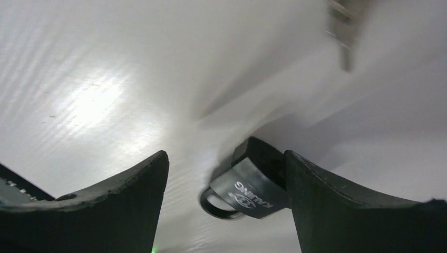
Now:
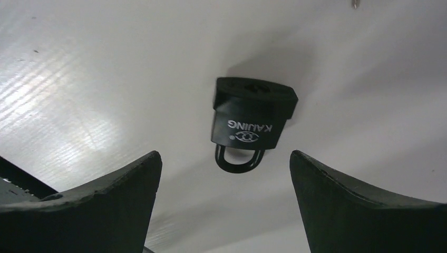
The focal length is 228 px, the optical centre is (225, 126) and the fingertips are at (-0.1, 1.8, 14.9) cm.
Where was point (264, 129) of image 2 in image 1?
[264, 204]
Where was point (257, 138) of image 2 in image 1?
[252, 207]
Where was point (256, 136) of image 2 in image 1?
[252, 205]
